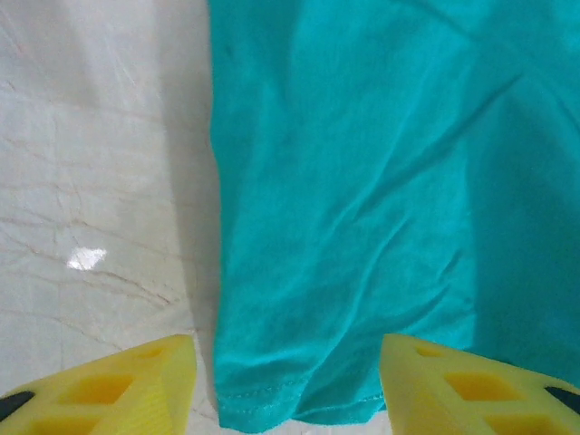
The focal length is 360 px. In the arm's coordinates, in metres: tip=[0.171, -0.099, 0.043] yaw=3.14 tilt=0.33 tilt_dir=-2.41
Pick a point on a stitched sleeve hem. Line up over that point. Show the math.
Stitched sleeve hem: at (272, 399)
Where the gripper would land: (271, 315)
Error right in the image ≈ -0.001 m
Error up in the image ≈ -0.032 m
Image right, in the arm's axes = (cos(yaw), sin(yaw)) = (cos(3.14), sin(3.14)) = (-1.000, 0.002)
Image up, in the arm's axes = (-sin(yaw), cos(yaw)) = (-0.002, -1.000)
Move = error right · image right + error up · image up = -0.001 · (-1.000, 0.002) + (-0.032) · (-0.002, -1.000) = (0.001, 0.032) m
Target = tip + move = (0.171, -0.099) + (0.001, 0.032) = (0.172, -0.067) m
Length of the move = √(0.001² + 0.032²) = 0.032 m
Lined up before moving (within 0.02 m)? 0.032 ≥ 0.02, so no
